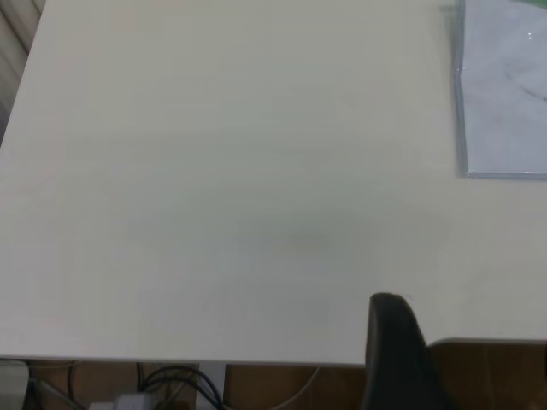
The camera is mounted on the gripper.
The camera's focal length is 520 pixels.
Question: Tell me the distance between the bag at pixel [504, 94] and the point at [89, 33].
1: 18.4 inches 2: 37.0 inches
Answer: 1

Question: Tell me the distance between the point at [81, 91] and the point at [336, 185].
1: 4.0 inches 2: 20.1 inches 3: 11.7 inches 4: 6.8 inches
Answer: 3

Question: Tell me the distance between the point at [138, 102] and the point at [254, 206].
1: 7.0 inches 2: 10.5 inches
Answer: 1

Question: Tell me the distance between the point at [114, 346] and the point at [492, 89].
1: 12.7 inches 2: 17.8 inches 3: 9.0 inches
Answer: 2

Question: depth of the point at [336, 185]
1: 20.4 inches 2: 13.3 inches
Answer: 1

Question: Of the point at [89, 33] and the point at [254, 206], which is a longer way from the camera?
1: the point at [254, 206] 2: the point at [89, 33]
Answer: 2

Question: How far is the bag at pixel [504, 94] from where the picture was taken?
1: 21.8 inches 2: 32.5 inches
Answer: 1

Question: The point at [492, 89] — depth?
1: 22.0 inches 2: 5.3 inches 3: 10.8 inches 4: 44.7 inches
Answer: 1

